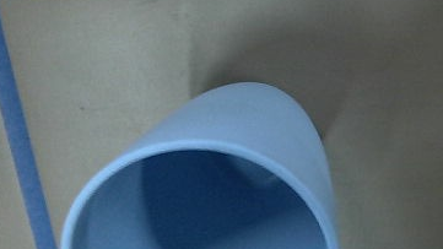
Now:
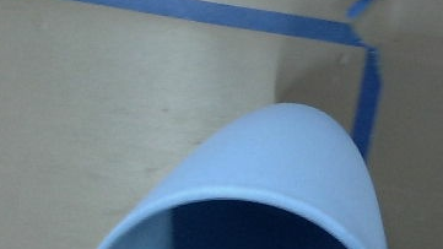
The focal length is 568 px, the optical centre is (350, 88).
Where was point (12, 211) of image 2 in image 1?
hidden
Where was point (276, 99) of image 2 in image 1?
out of view
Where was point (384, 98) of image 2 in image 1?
out of view
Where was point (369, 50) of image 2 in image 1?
out of view
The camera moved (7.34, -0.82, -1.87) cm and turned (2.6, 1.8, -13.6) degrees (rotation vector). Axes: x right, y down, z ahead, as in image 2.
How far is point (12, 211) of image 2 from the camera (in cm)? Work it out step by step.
Match in image 1: hidden, so can't triangulate
Estimated depth ≈ 29.2 cm
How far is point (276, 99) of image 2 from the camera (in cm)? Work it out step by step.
Match in image 1: out of view, so can't triangulate
Estimated depth ≈ 27.4 cm
